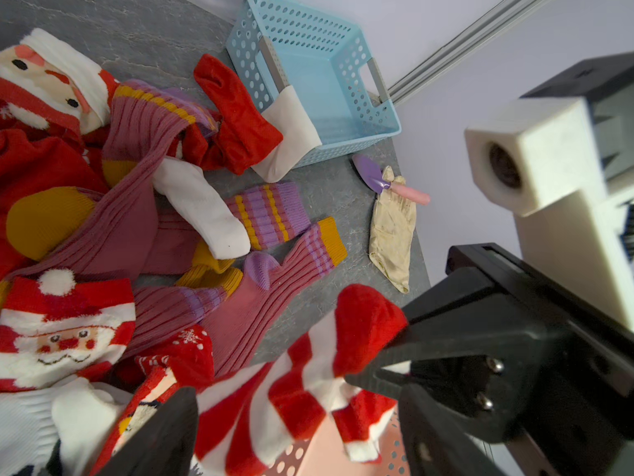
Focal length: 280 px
Question: Which direction, right or left, is a sideways-moving arm going if it passes over the Santa sock at column 64, row 325 before the white snowflake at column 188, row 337?
Answer: Right.

Question: From the camera's view, which of right or left makes the statement 'the white snowflake lies to the ___ of the Santa sock at column 64, row 325' true?
Answer: Right.

